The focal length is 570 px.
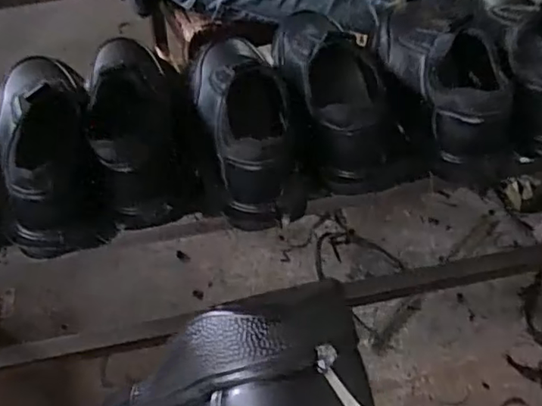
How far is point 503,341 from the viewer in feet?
3.637

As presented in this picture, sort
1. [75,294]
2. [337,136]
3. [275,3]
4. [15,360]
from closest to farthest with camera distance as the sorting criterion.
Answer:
1. [337,136]
2. [15,360]
3. [275,3]
4. [75,294]

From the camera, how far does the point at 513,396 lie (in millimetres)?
1035

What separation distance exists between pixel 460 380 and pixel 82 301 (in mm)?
778

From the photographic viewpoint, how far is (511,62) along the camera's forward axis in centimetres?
59.3

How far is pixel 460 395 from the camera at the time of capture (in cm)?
103.6

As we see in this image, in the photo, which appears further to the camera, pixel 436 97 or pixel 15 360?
pixel 15 360

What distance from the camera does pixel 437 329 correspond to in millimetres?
1125

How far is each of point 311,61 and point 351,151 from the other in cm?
11.4

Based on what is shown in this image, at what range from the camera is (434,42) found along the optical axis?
1.950 feet

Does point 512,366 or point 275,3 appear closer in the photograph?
point 275,3

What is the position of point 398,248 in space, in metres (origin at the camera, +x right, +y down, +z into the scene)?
(0.280, 0.100, 1.262)

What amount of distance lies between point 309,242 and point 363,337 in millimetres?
277

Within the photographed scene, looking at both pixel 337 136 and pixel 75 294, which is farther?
pixel 75 294

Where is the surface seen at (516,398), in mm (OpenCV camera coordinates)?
(435, 347, 1032)

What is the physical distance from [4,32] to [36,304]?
1.168 metres

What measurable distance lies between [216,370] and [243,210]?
0.296 m

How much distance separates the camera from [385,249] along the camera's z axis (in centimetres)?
126.3

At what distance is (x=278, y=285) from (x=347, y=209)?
23.8 centimetres

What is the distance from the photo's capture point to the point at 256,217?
518 mm

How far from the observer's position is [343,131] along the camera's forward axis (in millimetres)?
521

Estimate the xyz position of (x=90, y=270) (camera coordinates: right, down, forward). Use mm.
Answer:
(-390, 146, 1220)

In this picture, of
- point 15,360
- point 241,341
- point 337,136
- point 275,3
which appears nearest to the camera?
point 241,341
